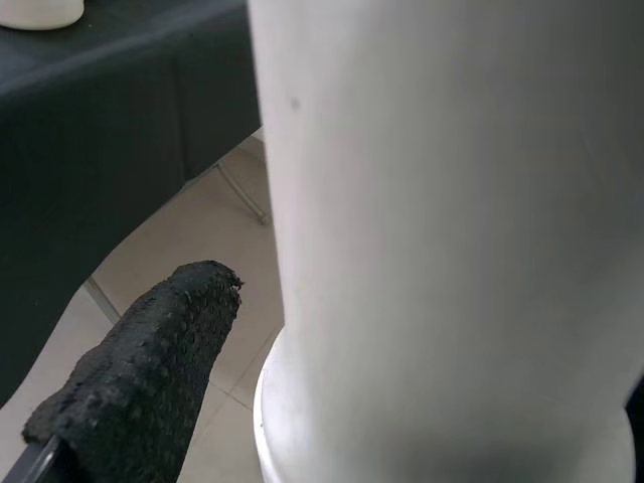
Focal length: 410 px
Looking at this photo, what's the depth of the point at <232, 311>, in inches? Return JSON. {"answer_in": 4.1}
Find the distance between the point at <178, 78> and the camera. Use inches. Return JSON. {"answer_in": 10.6}
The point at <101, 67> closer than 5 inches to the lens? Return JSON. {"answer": false}
